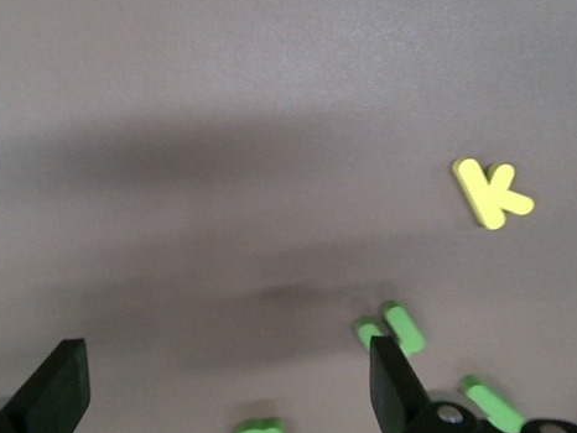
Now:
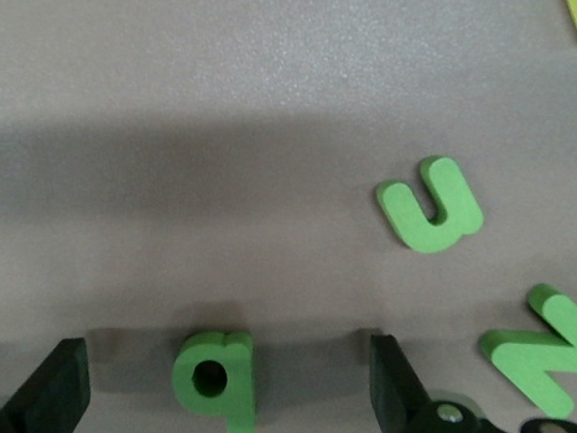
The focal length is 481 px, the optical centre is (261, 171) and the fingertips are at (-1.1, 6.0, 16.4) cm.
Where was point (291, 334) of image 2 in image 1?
[309, 417]
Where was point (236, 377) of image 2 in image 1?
out of view
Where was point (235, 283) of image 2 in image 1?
[265, 385]
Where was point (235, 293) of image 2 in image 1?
[267, 394]
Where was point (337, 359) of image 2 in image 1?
[344, 430]
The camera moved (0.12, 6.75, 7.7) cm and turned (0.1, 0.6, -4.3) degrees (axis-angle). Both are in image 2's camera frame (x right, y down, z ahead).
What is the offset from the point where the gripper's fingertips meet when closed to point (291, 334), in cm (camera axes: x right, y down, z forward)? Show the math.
Same point in image 1: (309, 417)
Lens distortion: small
Without the rotation = (309, 417) rotated by (-0.1, -0.6, 4.3) degrees = (285, 421)
Disparity in y = 421 - 334 = 87 px
Pixels from centre = 421 - 171 = 250 px
Depth = (focal length · move down - pixels from centre · move ahead) / disparity = (481 · 6.75 - 250 · 7.7) / 87 = (3246.75 - 1925) / 87 = 1321.75 / 87 = 15.2 cm
Right of the camera = (x - centre x) · depth / focal length = (291 - 261) · 15.2 / 481 = 0.9 cm
Down from the camera = (y - centre y) · depth / focal length = (334 - 171) · 15.2 / 481 = 5.2 cm
Offset = (right, down, depth) - fingertips = (0.9, 5.2, 15.2) - (-1.1, 6.0, 16.4) = (2.0, -0.8, -1.2) cm
Between the fingers? maybe
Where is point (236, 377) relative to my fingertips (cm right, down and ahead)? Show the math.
Same point in image 1: out of view, so can't triangulate
Estimated depth ≈ 13.9 cm
Right of the camera = (x - centre x) · depth / focal length = (236 - 261) · 13.9 / 481 = -0.7 cm
Down from the camera = (y - centre y) · depth / focal length = (377 - 171) · 13.9 / 481 = 6.0 cm
Offset = (right, down, depth) - fingertips = (-0.7, 6.0, 13.9) - (-1.1, 6.0, 16.4) = (0.4, 0.0, -2.5) cm
Between the fingers? yes
